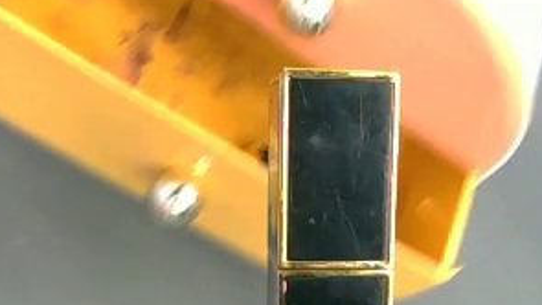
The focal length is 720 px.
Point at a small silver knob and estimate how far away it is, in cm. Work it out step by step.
Position in the image: (305, 4)
Edge pixels: (282, 1), (333, 16)
Size in pixels = sqrt((333 - 282)^2 + (16 - 1)^2) = 53 px
Physical size ≈ 1.8 cm
Depth = focal length * physical size / size in pixels = 720 * 1.8 / 53 = 24.5 cm
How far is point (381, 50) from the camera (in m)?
0.265
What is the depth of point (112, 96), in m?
0.251
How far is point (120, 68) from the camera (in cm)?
32.6
